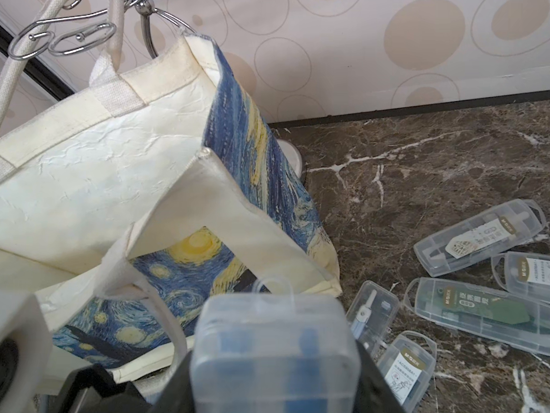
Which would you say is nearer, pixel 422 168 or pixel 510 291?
pixel 510 291

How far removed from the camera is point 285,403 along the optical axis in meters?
0.077

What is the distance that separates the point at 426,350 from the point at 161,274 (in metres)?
0.282

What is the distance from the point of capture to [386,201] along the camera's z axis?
0.432 metres

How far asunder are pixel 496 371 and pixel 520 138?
0.892 ft

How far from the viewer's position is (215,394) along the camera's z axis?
0.076m

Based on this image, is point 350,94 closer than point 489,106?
No

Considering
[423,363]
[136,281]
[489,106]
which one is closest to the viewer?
[136,281]

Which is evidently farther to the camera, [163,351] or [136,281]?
[163,351]

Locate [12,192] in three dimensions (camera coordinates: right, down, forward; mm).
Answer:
(-275, -15, 318)

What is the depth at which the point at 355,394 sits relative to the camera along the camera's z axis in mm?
79

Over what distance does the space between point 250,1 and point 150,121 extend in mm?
275

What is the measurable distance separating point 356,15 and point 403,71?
0.379ft

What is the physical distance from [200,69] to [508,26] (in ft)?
1.331

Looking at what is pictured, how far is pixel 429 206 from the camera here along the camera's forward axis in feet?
1.328

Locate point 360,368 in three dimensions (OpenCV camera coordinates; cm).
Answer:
(2.2, 3.8, 8.0)

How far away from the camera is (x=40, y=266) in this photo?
393mm

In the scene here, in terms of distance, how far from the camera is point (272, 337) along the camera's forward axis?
0.247 feet

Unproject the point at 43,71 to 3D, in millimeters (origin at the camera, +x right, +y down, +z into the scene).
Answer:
(-521, -284, 668)

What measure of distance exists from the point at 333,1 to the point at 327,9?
0.045ft

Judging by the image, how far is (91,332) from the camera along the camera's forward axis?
1.048ft

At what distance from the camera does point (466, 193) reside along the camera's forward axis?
394 millimetres

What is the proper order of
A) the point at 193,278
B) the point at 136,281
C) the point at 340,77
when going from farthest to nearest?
the point at 340,77 > the point at 193,278 > the point at 136,281
